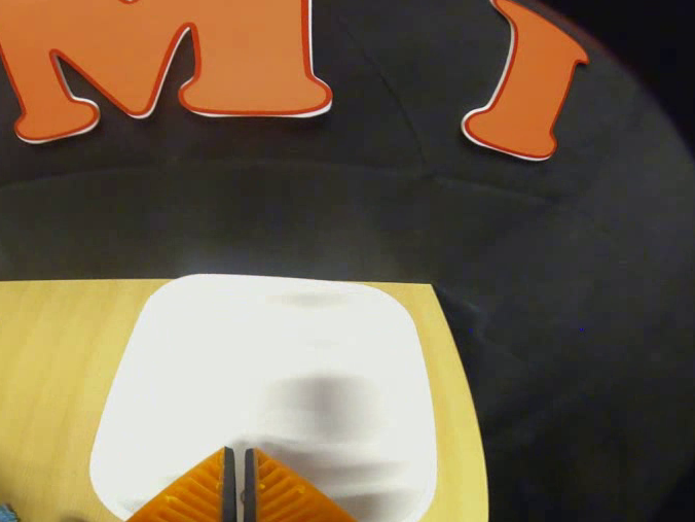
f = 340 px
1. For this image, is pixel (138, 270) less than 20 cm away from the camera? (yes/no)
No
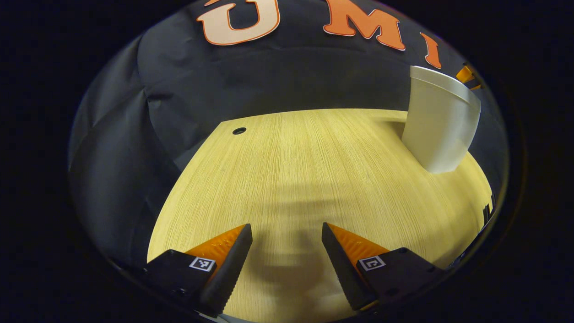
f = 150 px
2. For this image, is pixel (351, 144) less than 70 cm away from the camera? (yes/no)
Yes
